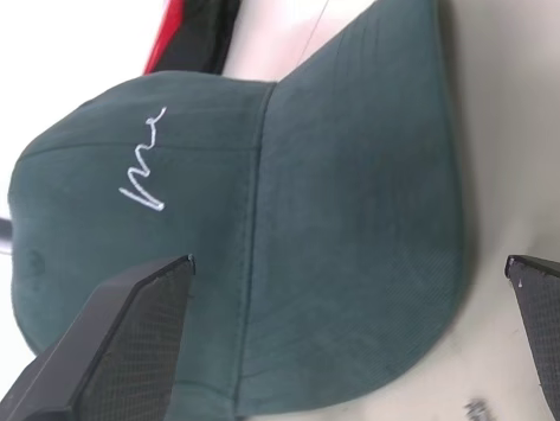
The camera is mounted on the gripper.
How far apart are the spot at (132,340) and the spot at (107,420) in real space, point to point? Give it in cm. 1.2
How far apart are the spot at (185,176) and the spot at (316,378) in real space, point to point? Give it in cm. 9.4
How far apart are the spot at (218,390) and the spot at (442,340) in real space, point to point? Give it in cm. 9.8
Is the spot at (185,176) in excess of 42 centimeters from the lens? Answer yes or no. No
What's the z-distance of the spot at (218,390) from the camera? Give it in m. 0.182
